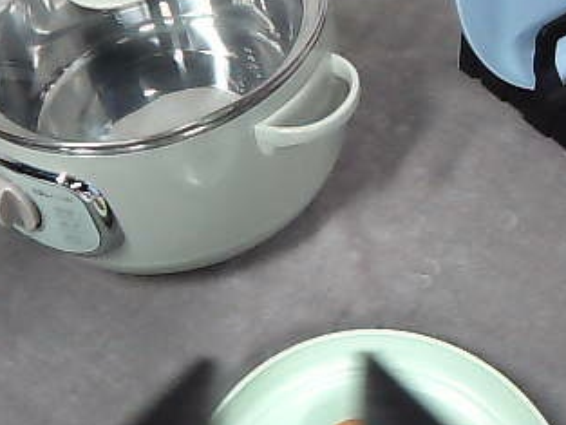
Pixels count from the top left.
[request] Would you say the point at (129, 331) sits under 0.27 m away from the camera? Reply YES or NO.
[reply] NO
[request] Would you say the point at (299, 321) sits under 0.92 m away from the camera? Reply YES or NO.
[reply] YES
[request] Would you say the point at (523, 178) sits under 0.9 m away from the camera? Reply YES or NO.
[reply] YES
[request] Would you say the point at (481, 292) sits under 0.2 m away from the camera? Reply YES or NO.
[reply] NO
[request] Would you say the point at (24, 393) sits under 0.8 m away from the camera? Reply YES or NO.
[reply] YES
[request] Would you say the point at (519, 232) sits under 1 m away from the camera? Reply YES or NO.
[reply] YES
